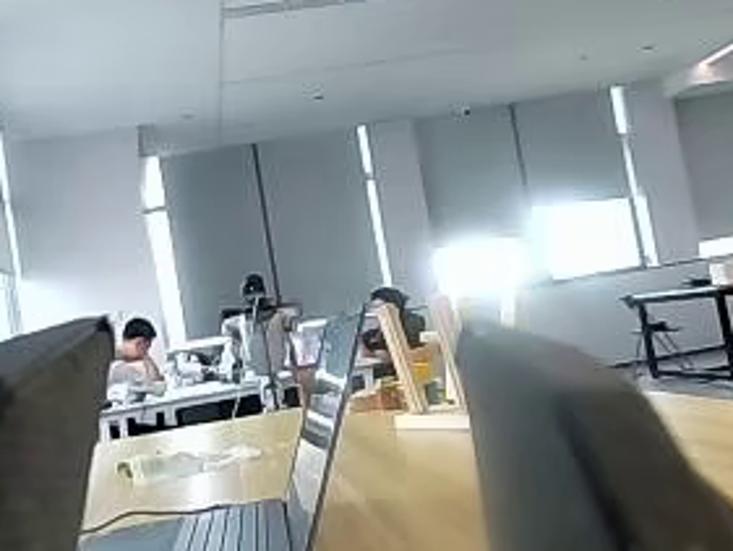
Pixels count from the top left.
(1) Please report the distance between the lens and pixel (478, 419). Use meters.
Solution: 0.091 meters
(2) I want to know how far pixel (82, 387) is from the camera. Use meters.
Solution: 0.085 meters
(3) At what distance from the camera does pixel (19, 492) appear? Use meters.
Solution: 0.068 meters
